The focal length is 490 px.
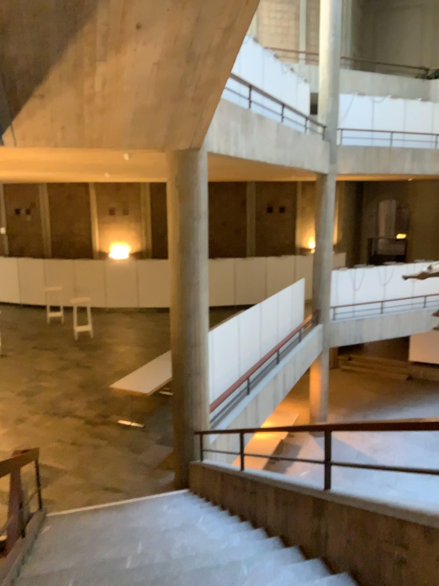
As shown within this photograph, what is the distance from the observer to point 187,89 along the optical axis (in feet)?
15.8

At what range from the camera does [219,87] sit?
4879 mm

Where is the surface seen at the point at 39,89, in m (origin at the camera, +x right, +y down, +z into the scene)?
(-1.73, -1.90, 4.73)

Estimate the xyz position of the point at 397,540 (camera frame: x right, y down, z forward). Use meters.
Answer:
(0.83, 1.17, 2.26)

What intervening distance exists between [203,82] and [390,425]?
3.75 metres

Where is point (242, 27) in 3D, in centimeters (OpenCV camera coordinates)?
(22, -239, 452)

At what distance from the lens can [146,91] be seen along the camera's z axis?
4816 mm

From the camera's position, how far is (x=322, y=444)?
3.25 m

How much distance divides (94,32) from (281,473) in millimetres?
4008

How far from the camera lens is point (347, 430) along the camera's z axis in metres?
2.57

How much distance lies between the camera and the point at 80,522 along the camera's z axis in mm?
4672

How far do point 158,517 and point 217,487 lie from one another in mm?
653

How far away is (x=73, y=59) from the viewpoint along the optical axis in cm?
446

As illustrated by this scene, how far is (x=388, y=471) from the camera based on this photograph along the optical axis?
2.65m

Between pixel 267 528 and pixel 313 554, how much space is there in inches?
26.3

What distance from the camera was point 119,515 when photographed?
15.7 ft
